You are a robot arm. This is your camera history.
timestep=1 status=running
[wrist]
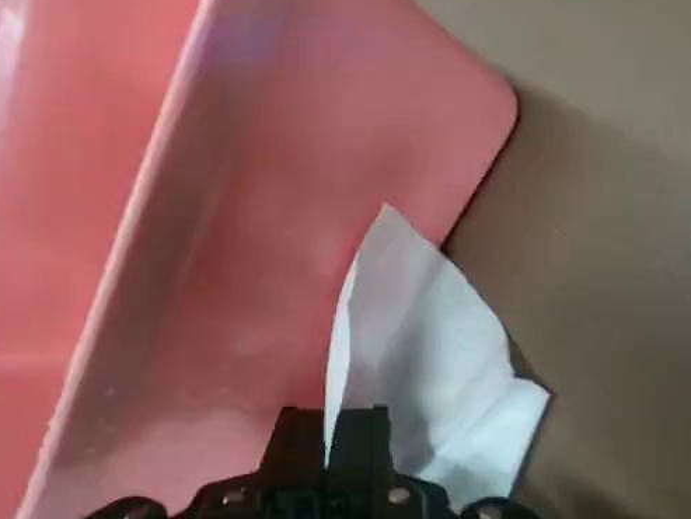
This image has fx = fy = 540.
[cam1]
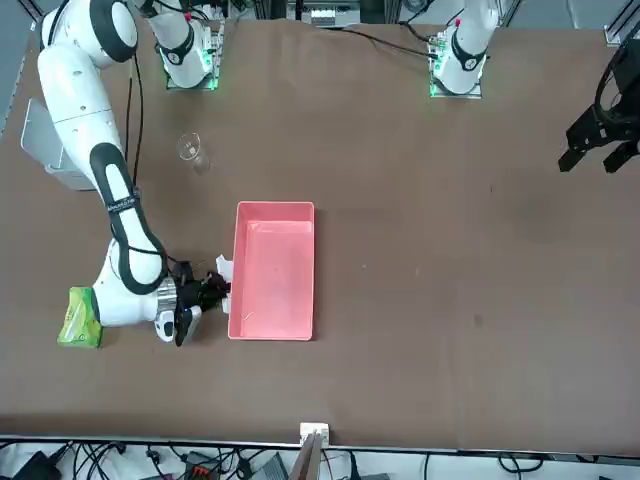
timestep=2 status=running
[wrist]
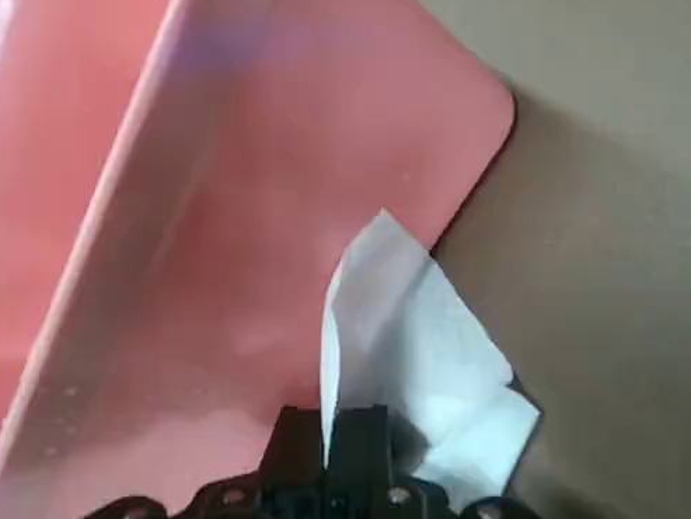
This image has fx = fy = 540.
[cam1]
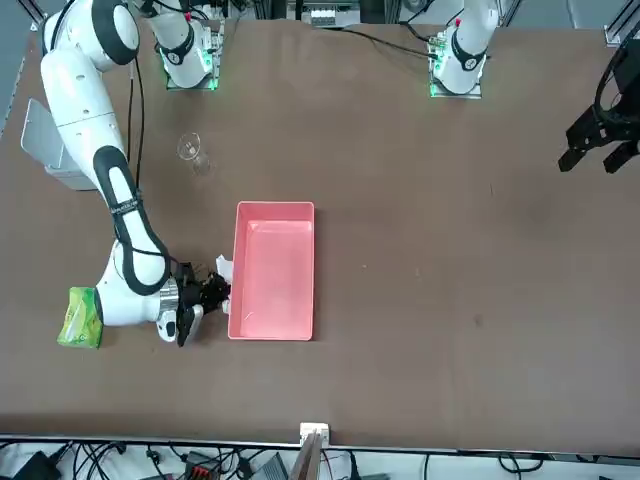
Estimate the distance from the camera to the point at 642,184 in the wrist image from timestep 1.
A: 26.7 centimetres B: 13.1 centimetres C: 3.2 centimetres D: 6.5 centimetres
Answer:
B: 13.1 centimetres
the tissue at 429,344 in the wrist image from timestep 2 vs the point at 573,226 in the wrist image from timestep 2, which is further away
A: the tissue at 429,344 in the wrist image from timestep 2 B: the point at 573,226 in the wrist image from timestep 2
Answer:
A: the tissue at 429,344 in the wrist image from timestep 2
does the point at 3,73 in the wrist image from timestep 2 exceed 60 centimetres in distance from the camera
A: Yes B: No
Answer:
B: No
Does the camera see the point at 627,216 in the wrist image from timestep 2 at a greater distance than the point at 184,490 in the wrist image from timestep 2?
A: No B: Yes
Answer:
A: No
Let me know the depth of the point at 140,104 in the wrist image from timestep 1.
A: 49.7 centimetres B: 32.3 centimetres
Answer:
B: 32.3 centimetres
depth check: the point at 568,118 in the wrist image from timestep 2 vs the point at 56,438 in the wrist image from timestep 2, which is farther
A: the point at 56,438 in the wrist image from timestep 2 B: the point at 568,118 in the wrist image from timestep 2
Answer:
B: the point at 568,118 in the wrist image from timestep 2
